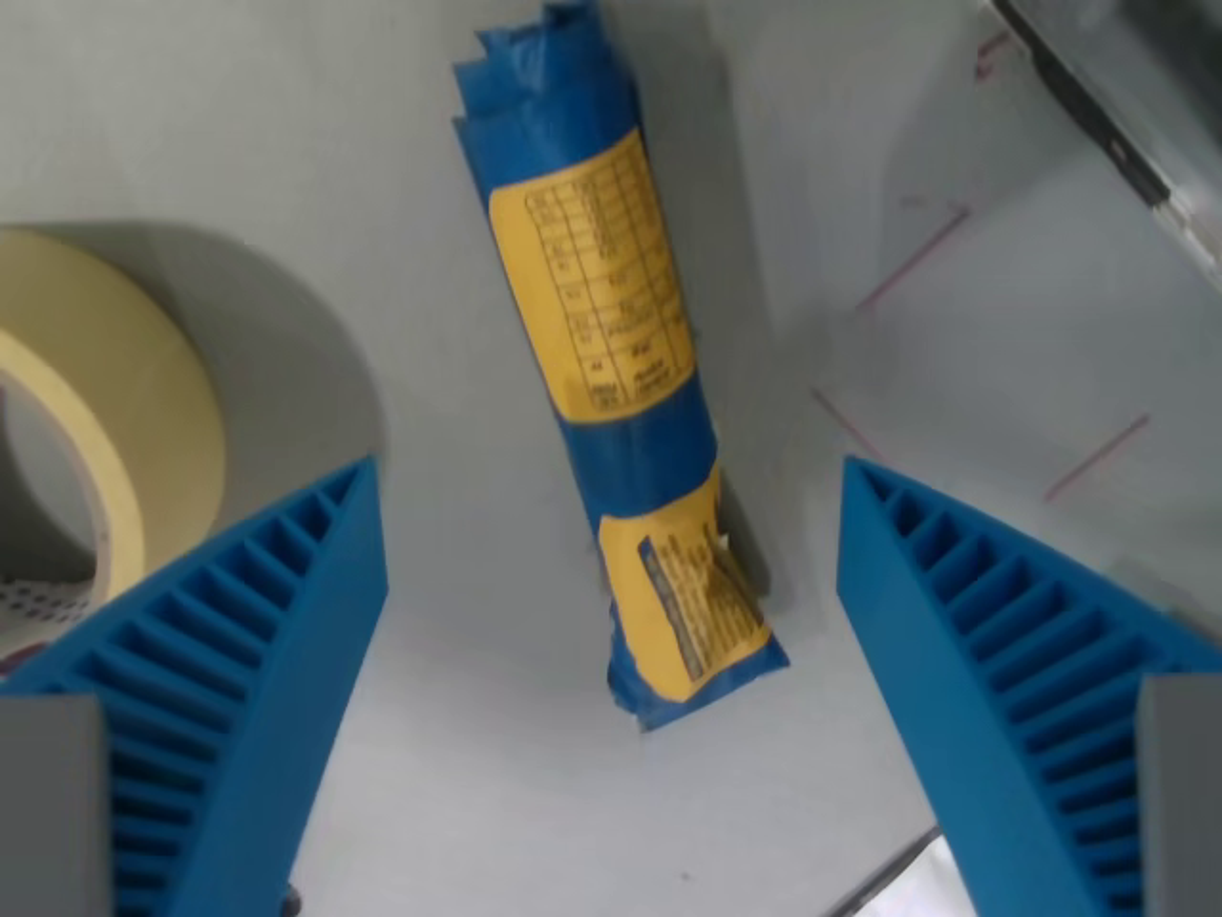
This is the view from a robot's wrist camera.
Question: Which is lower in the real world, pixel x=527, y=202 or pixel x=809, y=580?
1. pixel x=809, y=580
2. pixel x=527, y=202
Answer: 1

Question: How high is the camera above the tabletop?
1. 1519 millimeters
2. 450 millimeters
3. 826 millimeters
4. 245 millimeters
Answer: 4

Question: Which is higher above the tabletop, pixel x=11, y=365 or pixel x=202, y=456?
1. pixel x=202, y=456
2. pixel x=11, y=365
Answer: 2

